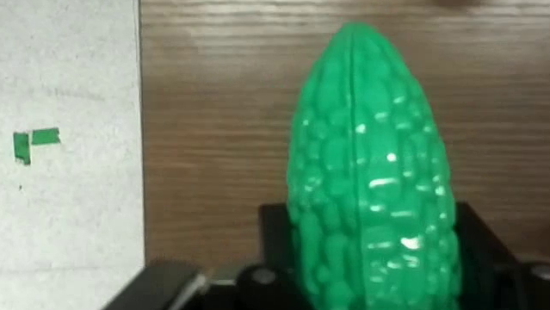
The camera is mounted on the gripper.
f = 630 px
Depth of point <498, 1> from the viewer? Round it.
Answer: 26 centimeters
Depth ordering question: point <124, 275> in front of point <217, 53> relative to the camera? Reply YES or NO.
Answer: NO
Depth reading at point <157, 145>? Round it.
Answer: 26 centimeters
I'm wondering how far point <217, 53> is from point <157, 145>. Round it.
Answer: 5 centimeters
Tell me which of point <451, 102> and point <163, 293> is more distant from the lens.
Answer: Point <451, 102>
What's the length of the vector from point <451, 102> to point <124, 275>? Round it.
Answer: 82 centimeters
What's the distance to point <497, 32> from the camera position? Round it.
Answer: 26 centimeters
